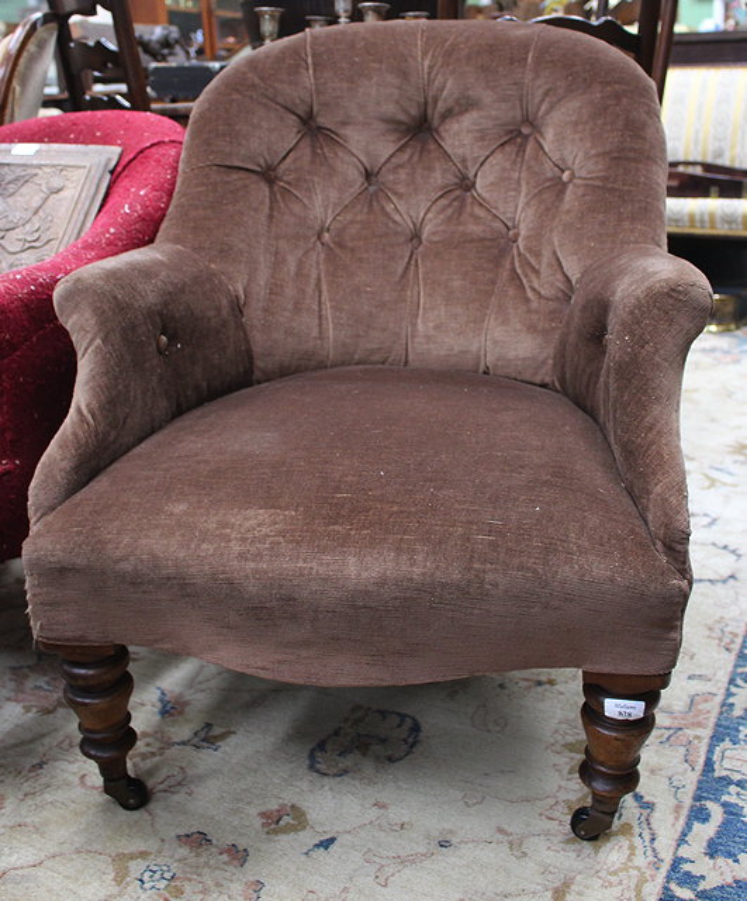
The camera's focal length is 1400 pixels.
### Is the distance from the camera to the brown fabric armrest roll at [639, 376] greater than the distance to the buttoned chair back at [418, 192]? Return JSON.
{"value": false}

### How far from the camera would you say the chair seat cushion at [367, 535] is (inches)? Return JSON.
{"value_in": 47.1}

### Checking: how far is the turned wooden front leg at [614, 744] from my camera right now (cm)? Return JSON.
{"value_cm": 125.3}

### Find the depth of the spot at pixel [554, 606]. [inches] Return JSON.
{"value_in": 46.3}

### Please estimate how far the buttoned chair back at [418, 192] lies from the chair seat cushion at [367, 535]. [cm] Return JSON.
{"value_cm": 61.7}

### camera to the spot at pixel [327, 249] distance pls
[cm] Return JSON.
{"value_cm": 168.3}

